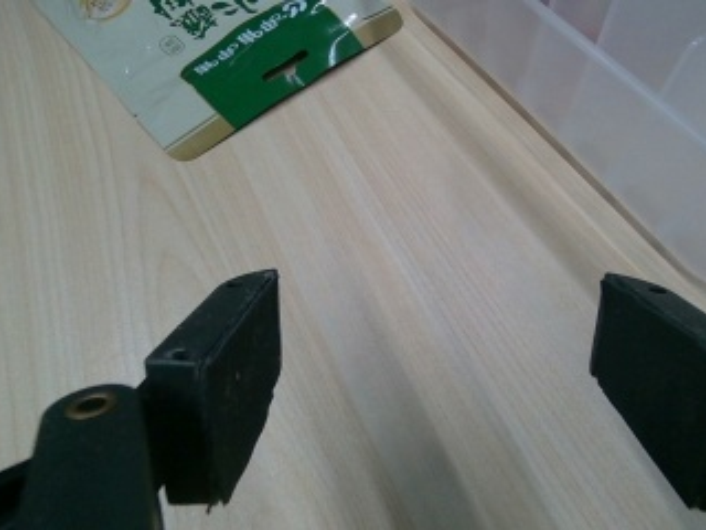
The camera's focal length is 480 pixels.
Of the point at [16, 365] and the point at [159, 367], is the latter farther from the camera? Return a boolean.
false
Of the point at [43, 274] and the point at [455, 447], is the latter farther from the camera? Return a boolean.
false
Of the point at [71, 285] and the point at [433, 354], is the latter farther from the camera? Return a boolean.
false
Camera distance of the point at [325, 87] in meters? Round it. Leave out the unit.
0.22
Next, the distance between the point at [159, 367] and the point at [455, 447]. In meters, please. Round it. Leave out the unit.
0.09
